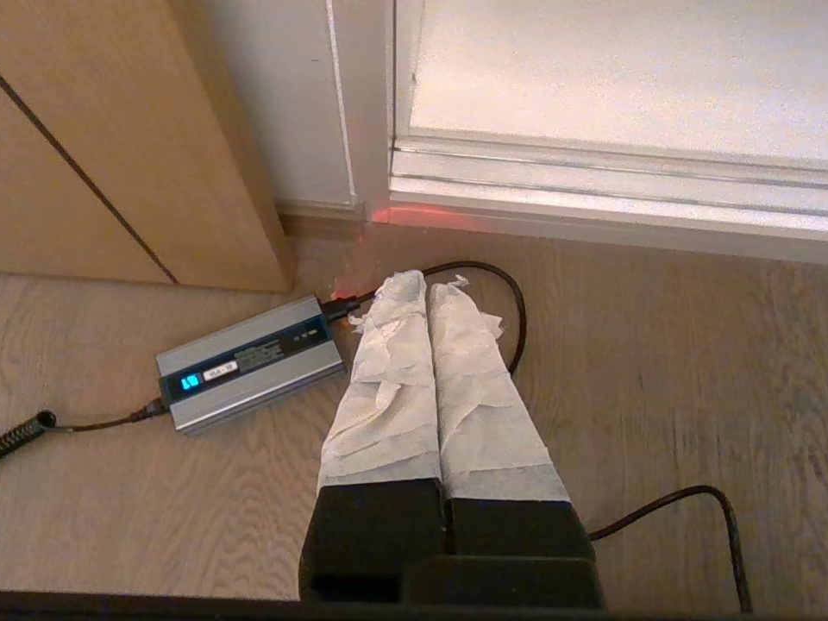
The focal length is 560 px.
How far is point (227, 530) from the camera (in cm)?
68.9
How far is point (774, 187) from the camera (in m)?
0.745
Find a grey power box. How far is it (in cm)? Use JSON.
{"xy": [234, 369], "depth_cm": 70.4}
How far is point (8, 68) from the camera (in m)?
0.412
